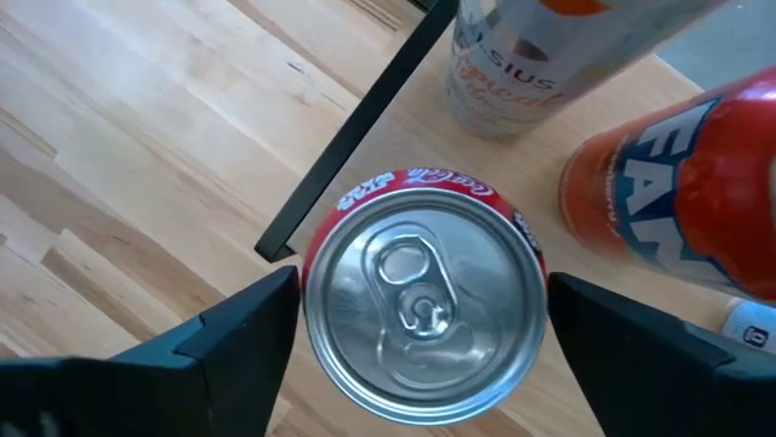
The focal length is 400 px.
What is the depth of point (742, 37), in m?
0.348
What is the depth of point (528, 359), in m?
0.093
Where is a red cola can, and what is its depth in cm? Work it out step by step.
Pixel: (424, 267)
Edge pixels: (303, 301), (545, 291)
Size in the image = sqrt((545 - 303)^2 + (301 - 291)^2) = 242 px
True size ≈ 5.8 cm
Distance = focal length * true size / size in the image = 400 * 5.8 / 242 = 9.6 cm
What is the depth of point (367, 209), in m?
0.095
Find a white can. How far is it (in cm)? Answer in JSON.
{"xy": [540, 49], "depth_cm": 9.1}
